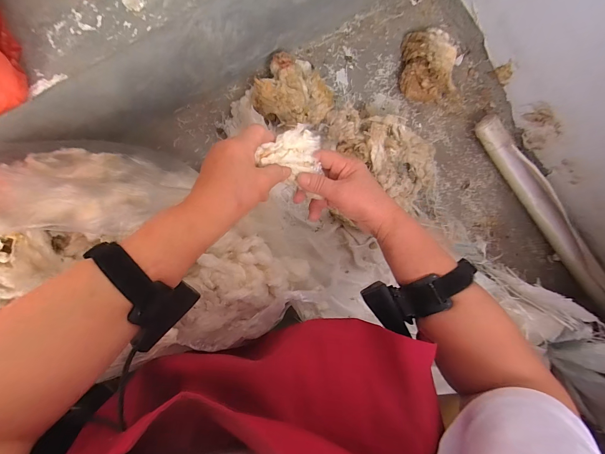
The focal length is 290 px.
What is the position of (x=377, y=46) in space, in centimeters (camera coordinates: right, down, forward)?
(15.0, -36.0, 58.9)

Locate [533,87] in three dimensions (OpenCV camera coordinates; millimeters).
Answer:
(422, -254, 538)

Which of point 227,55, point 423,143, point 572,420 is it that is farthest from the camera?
point 423,143

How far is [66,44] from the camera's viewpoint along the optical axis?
0.344 meters

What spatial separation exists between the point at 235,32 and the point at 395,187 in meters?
0.356

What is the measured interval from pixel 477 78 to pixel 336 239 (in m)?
0.444

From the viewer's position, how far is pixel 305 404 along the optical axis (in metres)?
0.231

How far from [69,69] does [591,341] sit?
795 mm

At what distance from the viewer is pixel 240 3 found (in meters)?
0.393

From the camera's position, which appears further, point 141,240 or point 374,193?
point 374,193

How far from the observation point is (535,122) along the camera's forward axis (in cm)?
55.8

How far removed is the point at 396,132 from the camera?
1.673 ft

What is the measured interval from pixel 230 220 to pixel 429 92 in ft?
1.599

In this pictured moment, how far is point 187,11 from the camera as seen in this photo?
0.360m

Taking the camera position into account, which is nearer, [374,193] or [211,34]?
[374,193]

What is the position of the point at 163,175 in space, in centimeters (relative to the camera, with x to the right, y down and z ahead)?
(-21.5, -8.0, 45.8)

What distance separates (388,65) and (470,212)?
0.338 metres

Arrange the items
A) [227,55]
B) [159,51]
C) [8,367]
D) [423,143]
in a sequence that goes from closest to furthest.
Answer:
[8,367]
[159,51]
[227,55]
[423,143]

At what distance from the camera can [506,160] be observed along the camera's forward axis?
0.560 meters

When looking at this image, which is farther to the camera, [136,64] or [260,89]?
[260,89]

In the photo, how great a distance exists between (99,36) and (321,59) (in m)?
0.371

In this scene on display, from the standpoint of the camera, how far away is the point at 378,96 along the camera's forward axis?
0.588 m

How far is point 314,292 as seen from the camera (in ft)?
1.084
